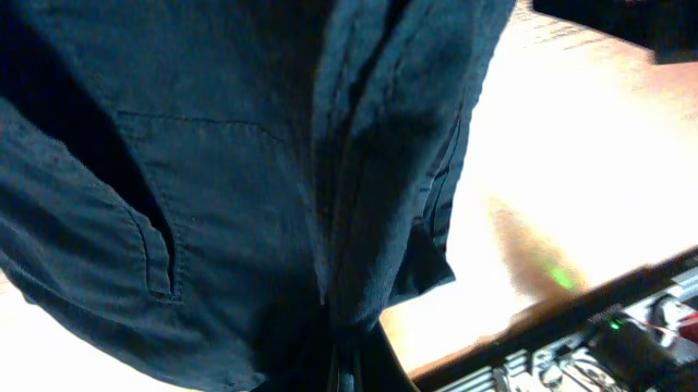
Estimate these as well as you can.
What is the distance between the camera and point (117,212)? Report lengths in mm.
193

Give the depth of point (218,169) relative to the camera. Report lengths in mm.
195

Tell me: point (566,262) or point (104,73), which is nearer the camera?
point (104,73)

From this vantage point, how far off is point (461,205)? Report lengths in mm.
288

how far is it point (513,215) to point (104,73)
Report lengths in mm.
307

